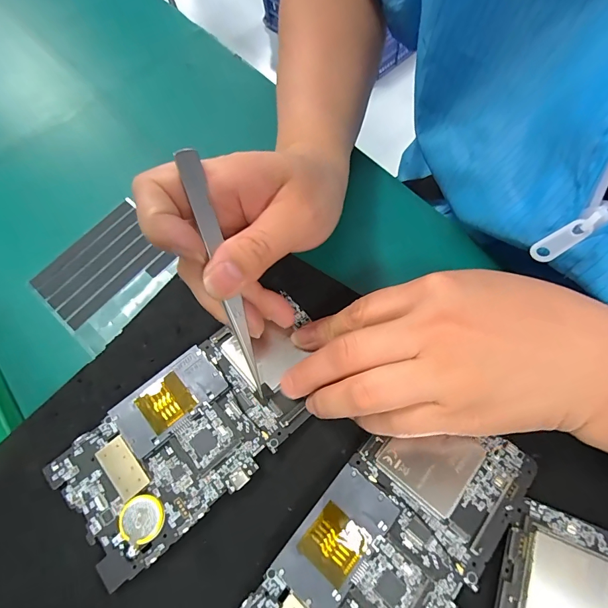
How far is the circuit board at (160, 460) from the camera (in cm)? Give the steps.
Opposite edges: (86, 539), (306, 354)
Real size ≈ 15.5 cm
Size in pixels = √((306 - 86)² + (539 - 354)²) = 287 px
Focal length ≈ 370 px
Distance from the camera = focal length × real size / size in pixels = 370 × 15.5 / 287 = 20.0 cm
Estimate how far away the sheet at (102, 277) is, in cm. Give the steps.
Opposite edges: (77, 341), (176, 257)
Real size ≈ 9.3 cm
Size in pixels = √((176 - 77)² + (341 - 257)²) = 130 px
Distance from the camera = focal length × real size / size in pixels = 370 × 9.3 / 130 = 26.5 cm
